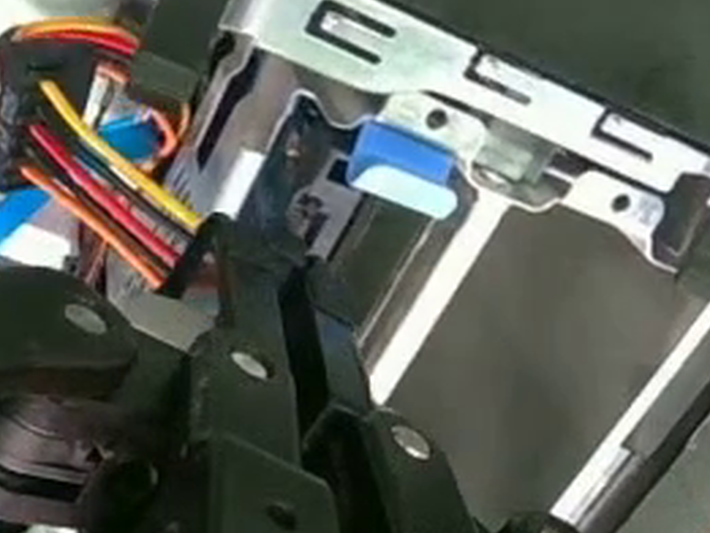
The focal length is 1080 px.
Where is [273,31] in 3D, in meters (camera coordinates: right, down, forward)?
(-0.011, -0.032, 0.149)

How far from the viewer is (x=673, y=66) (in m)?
0.16

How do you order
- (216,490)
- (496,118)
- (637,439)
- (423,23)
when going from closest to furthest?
(216,490) → (423,23) → (496,118) → (637,439)

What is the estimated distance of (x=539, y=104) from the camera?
0.535ft

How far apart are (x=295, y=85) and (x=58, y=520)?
9.5cm

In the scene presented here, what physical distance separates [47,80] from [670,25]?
9.0 cm

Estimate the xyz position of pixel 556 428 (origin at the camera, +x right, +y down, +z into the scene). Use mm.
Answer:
(41, 34, 232)

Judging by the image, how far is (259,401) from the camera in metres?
0.11

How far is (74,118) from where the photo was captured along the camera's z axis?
0.541ft

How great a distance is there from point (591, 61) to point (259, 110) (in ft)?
0.19

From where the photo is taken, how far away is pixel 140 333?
12.0 cm

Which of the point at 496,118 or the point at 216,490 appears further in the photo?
the point at 496,118

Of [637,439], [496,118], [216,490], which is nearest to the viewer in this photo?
[216,490]

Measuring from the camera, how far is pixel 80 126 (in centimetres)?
16.4

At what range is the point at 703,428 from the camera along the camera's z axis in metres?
0.19

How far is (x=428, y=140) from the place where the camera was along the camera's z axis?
0.17 meters

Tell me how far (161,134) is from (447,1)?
9.8 cm

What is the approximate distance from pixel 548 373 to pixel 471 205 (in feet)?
0.25

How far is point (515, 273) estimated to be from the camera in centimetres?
28.5

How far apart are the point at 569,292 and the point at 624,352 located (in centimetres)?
4.5

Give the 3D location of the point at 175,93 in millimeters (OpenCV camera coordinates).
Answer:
(-25, -24, 149)

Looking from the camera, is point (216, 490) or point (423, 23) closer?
point (216, 490)

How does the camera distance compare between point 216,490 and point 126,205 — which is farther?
point 126,205
